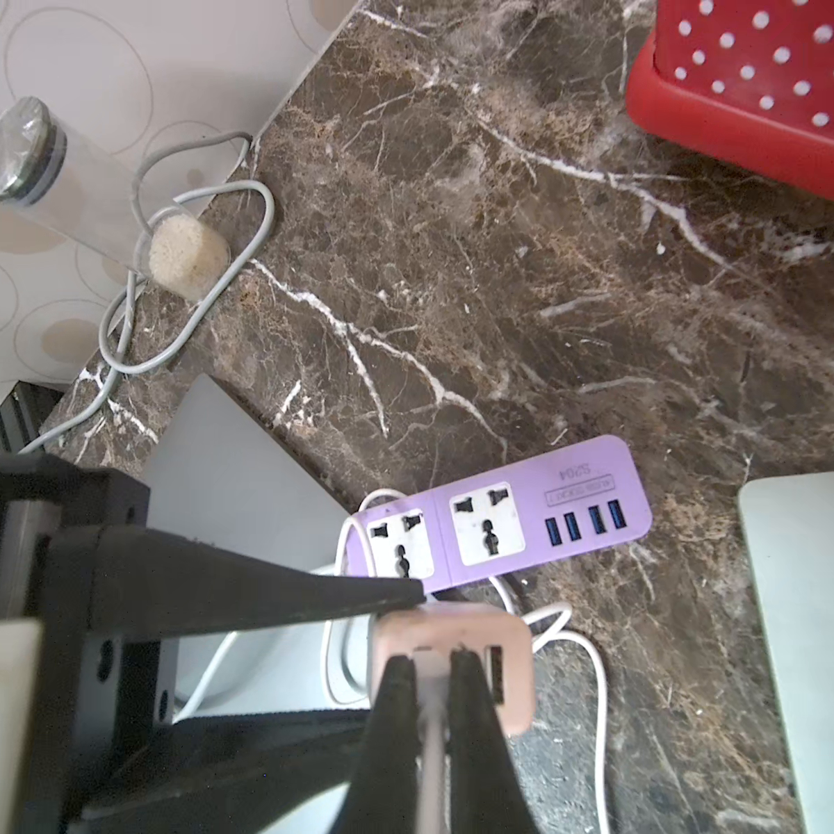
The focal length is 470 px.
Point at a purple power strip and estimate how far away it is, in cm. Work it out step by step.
Pixel: (558, 505)
Edge pixels: (375, 562), (639, 481)
Apparent size = √((639 − 375)² + (562 − 481)²) = 276 px
True size ≈ 14.3 cm
Depth = focal length × true size ÷ apparent size = 470 × 14.3 ÷ 276 = 24.4 cm
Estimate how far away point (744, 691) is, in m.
0.218
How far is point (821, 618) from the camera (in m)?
0.202
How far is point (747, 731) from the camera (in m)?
0.214
